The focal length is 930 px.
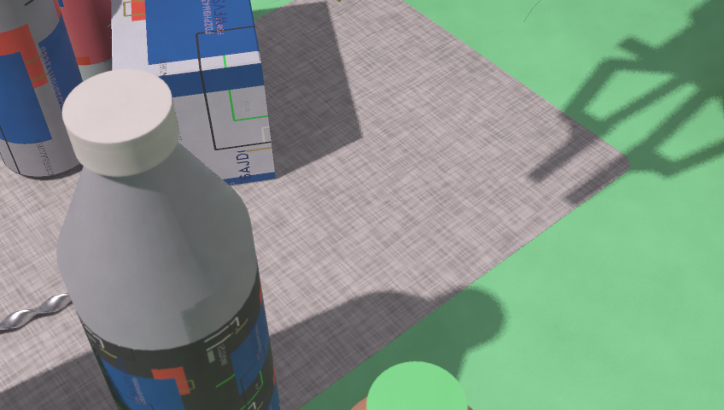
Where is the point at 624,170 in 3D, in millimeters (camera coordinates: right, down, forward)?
(140, -18, 497)

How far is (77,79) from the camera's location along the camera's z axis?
475mm

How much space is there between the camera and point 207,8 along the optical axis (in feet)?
1.514

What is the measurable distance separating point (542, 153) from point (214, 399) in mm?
254

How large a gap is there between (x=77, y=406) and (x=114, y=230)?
0.169m

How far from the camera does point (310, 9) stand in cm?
59.3

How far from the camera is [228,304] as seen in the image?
11.64 inches

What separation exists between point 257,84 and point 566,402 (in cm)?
20.4

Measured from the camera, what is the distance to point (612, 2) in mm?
594

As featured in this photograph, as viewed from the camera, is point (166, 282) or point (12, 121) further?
point (12, 121)

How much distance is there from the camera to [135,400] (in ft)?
1.060

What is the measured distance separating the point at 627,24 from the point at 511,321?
9.47 inches

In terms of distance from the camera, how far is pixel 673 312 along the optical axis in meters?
0.437

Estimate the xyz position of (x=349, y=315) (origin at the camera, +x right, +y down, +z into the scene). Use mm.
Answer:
(-6, 52, 438)

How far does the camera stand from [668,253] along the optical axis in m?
0.460

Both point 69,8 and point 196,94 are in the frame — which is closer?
point 196,94

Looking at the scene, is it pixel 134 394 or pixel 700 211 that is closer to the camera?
pixel 134 394

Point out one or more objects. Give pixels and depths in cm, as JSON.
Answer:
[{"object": "bottle", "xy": [160, 258], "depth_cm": 27.4}, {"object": "box", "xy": [203, 77], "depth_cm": 43.5}]
